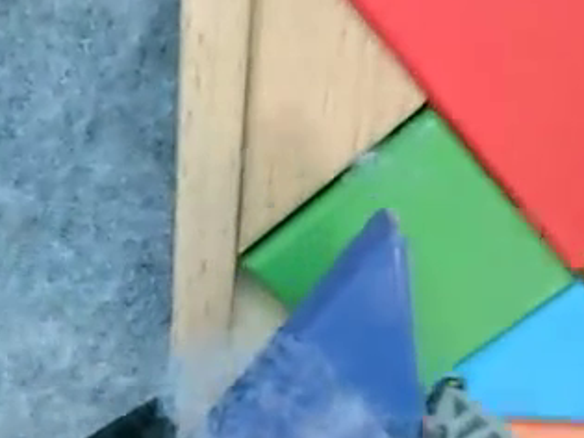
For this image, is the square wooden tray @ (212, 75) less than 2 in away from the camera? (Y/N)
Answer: N
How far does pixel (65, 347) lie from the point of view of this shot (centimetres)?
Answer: Maybe 13.7 cm.
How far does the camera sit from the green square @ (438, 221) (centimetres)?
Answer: Approximately 12.5 cm.
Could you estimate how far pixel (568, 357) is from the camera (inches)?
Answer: That's 5.2 in.
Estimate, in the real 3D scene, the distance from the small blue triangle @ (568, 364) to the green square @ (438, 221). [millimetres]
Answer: Somewhere around 32 mm.
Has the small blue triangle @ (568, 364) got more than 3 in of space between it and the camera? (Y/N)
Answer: Y
